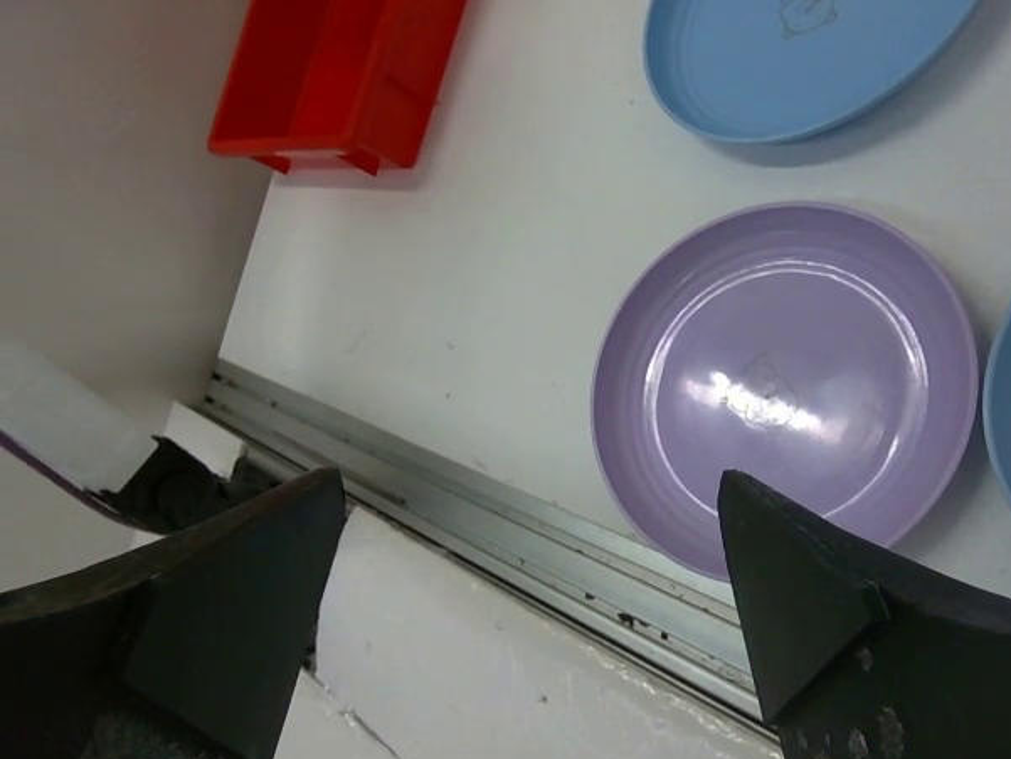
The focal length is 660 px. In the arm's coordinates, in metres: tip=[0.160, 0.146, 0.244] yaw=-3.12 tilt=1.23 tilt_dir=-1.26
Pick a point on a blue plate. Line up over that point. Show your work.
Blue plate: at (749, 71)
Spot straight below the gripper: (834, 530)
Gap right in the image ≈ -0.020 m
Gap up in the image ≈ 0.271 m
Image right, in the arm's axes = (cos(yaw), sin(yaw)) = (cos(-3.12), sin(-3.12)) = (-1.000, -0.022)
Image up, in the arm's axes = (-sin(yaw), cos(yaw)) = (0.022, -1.000)
Move = gap right · image right + gap up · image up = -0.020 · (-1.000, -0.022) + 0.271 · (0.022, -1.000) = (0.026, -0.271) m
Target = tip + move = (0.160, 0.146) + (0.026, -0.271) = (0.186, -0.125) m
Distance to move = √(0.026² + (-0.271)²) = 0.272 m
Lined up before moving (within 0.02 m)? 0.272 ≥ 0.02, so no
